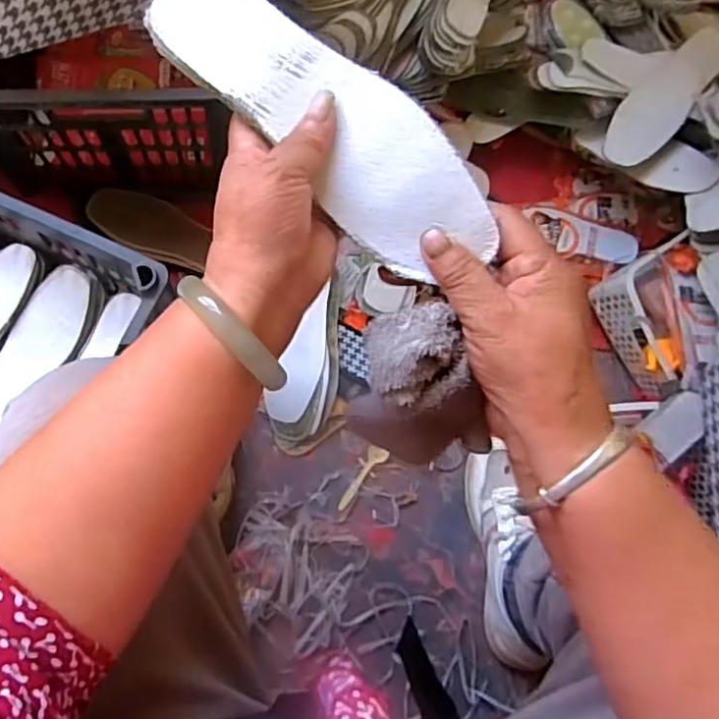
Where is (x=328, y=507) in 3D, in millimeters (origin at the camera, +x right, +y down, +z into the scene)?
(-47, 178, 822)

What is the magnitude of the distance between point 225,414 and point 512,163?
0.765m

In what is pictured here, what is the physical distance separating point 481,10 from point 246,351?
2.228 feet

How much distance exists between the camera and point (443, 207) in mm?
324

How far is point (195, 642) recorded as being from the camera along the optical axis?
1.324ft

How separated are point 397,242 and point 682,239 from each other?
2.134 feet

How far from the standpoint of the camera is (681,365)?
0.828m

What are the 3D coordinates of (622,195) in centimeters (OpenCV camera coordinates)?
(37.4, -24.9, 97.7)

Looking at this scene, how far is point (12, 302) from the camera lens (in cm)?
62.3

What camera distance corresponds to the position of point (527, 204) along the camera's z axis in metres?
0.952

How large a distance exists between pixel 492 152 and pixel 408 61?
0.192m

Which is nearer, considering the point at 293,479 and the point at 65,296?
the point at 65,296

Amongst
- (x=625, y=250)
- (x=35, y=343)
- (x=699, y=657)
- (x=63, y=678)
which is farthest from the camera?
(x=625, y=250)

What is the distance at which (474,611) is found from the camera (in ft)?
2.742

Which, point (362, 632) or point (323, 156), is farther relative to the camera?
point (362, 632)

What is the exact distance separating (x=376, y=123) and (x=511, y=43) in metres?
0.636

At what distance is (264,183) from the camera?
296 millimetres

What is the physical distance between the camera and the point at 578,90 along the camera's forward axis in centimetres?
84.2

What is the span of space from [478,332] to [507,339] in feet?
0.042

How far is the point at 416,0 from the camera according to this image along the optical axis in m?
0.789

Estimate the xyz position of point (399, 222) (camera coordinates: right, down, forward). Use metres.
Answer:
(0.019, -0.074, 0.333)

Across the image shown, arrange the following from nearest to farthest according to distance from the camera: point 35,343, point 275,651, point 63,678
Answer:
1. point 63,678
2. point 35,343
3. point 275,651

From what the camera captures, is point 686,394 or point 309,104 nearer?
point 309,104
